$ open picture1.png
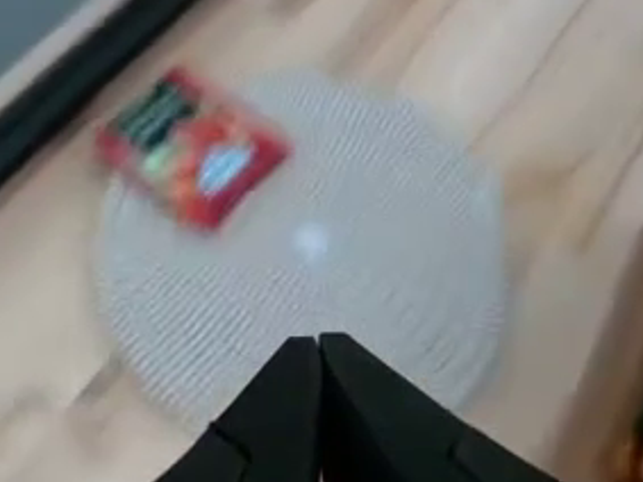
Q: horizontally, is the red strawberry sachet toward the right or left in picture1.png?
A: left
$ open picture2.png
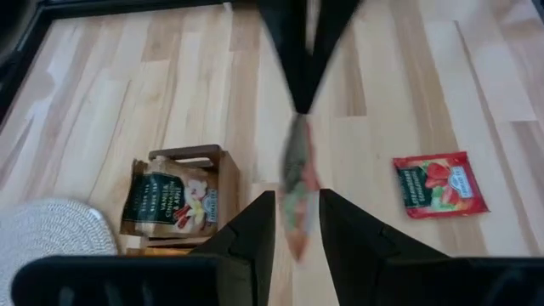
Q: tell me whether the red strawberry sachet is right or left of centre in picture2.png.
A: right
